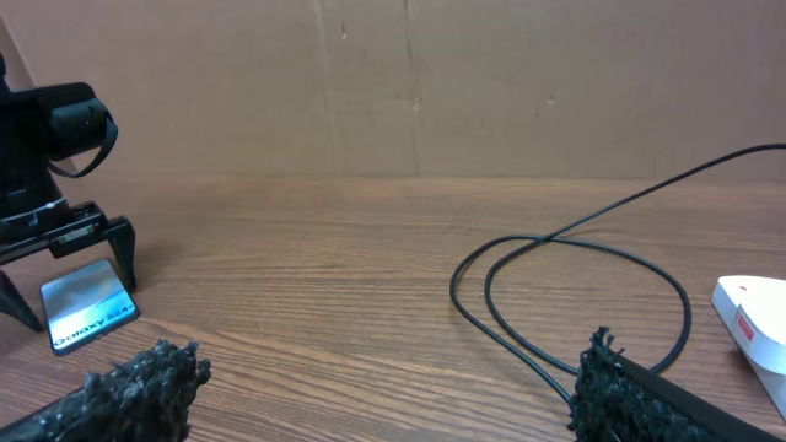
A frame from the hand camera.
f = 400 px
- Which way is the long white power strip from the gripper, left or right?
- right
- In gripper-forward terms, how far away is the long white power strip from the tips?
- 0.148 m
